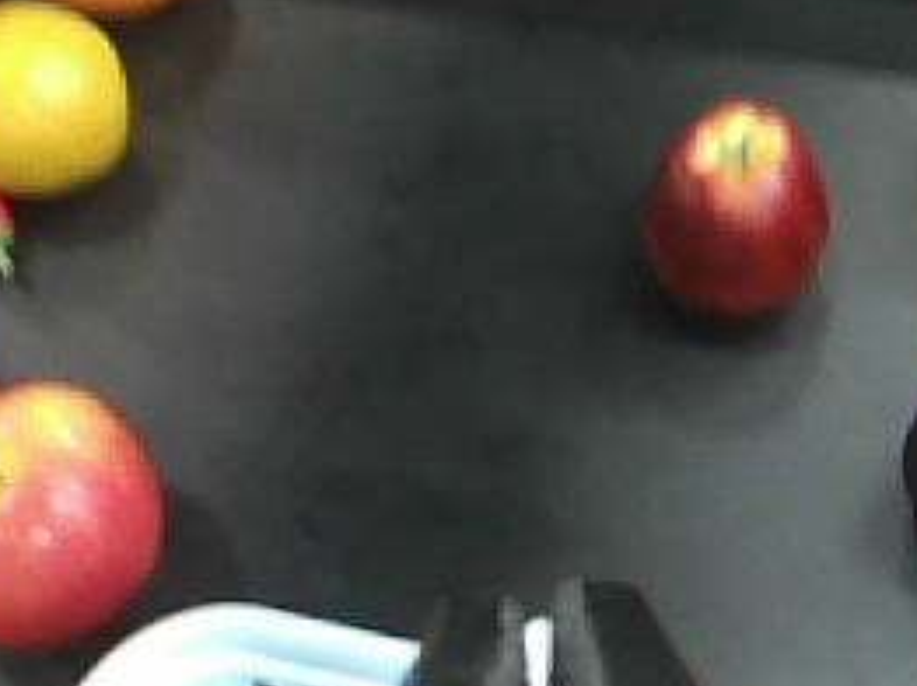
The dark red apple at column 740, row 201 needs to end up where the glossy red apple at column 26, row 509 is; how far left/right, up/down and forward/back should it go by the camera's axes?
Left by 10.3in, down by 4.5in, back by 1.2in
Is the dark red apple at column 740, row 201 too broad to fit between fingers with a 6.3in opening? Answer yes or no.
No
